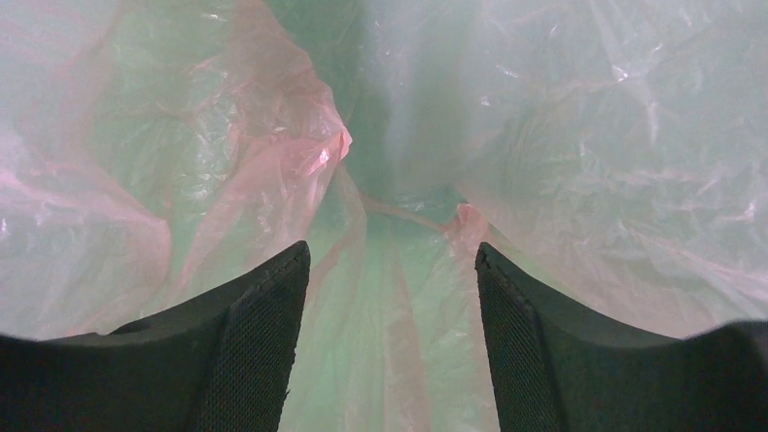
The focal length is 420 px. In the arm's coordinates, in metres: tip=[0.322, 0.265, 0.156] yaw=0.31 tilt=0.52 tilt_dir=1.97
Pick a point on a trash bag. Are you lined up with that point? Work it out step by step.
Trash bag: pixel (576, 105)
Where the gripper would land: (404, 182)
Offset right in the image: about 0.054 m
Offset up in the image: about 0.054 m
Image right, in the arm's axes = (cos(yaw), sin(yaw)) = (cos(0.31), sin(0.31)) = (0.952, 0.305)
Image up, in the arm's axes = (-sin(yaw), cos(yaw)) = (-0.305, 0.952)
Move = offset right * image right + offset up * image up = 0.054 * (0.952, 0.305) + 0.054 * (-0.305, 0.952) = (0.035, 0.068) m
Goal = tip + move = (0.322, 0.265) + (0.035, 0.068) = (0.357, 0.333) m
Length of the move = sqrt(0.035^2 + 0.068^2) = 0.076 m
Lined up (within 0.02 m)? 0.076 >= 0.02, so no
